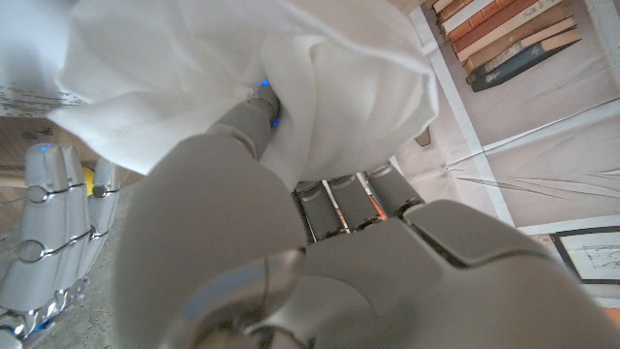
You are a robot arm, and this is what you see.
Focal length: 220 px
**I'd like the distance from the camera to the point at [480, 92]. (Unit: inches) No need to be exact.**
15

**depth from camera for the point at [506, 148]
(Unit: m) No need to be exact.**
0.38

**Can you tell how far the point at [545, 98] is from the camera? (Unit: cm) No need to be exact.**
33

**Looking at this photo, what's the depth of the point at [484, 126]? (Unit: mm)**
388

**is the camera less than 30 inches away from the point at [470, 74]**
Yes.

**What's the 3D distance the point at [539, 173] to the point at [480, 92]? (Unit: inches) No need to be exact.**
6

